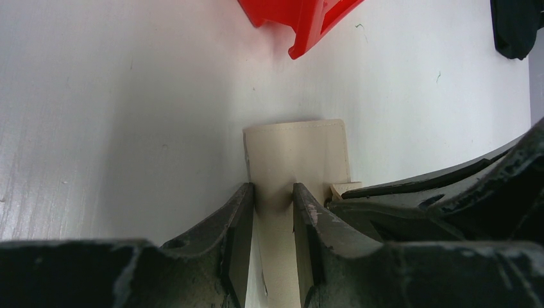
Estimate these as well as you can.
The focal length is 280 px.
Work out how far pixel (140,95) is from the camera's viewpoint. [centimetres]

12.3 centimetres

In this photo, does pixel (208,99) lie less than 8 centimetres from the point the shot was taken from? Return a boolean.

false

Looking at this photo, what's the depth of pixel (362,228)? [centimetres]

12.9 centimetres

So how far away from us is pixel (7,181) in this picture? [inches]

3.8 inches

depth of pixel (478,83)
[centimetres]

36.7 centimetres

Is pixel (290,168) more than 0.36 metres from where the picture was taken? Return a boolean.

false

